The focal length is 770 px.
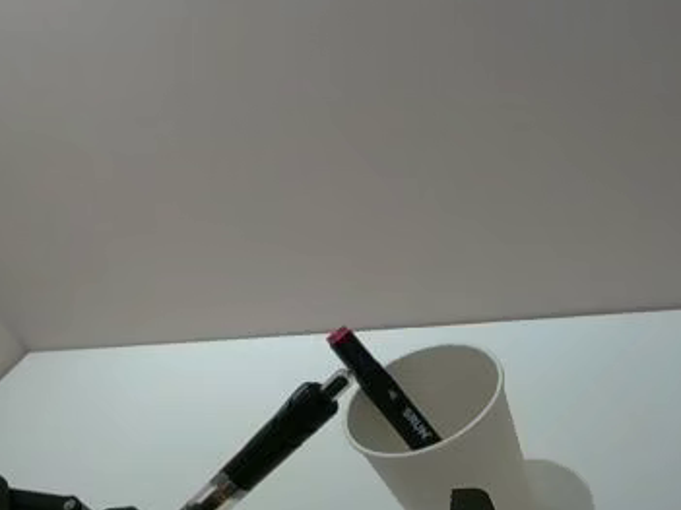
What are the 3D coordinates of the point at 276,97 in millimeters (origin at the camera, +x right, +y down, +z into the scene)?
(-51, -122, 601)

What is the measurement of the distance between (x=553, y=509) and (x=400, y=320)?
0.860 ft

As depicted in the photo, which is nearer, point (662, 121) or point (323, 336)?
point (662, 121)

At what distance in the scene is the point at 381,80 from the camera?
0.551 meters

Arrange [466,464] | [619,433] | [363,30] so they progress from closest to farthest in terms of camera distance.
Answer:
1. [466,464]
2. [619,433]
3. [363,30]

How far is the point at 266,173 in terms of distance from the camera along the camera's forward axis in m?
0.652

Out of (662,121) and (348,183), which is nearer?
(662,121)

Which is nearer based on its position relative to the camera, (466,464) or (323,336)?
(466,464)

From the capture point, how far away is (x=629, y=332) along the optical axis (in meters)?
0.555

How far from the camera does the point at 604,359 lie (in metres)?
0.540

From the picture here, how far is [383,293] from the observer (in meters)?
0.674

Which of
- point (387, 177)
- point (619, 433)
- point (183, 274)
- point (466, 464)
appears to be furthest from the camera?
point (183, 274)

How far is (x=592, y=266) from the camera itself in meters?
0.564

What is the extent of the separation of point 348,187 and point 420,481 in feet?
0.977

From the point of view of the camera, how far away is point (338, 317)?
716mm

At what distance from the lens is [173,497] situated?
1.944 ft

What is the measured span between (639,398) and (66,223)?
0.605 meters

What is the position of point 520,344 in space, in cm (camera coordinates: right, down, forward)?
(13.7, 6.9, 59.5)

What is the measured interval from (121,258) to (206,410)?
0.227 m

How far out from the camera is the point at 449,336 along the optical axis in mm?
643

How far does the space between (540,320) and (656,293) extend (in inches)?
3.56

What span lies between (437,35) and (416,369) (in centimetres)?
22.3

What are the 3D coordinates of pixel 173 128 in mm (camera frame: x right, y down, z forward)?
(-147, -110, 668)
